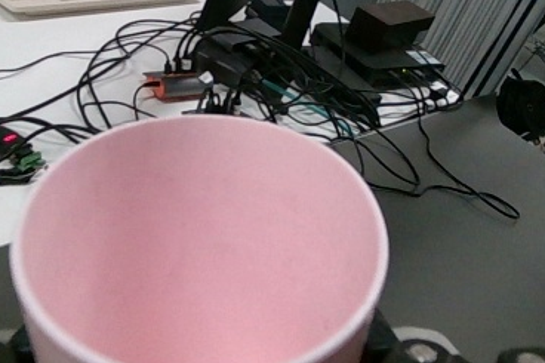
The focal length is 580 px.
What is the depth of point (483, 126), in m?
1.160
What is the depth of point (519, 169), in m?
1.052
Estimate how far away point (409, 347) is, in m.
0.114
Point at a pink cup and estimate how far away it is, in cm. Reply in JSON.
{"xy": [199, 257], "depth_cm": 15.4}
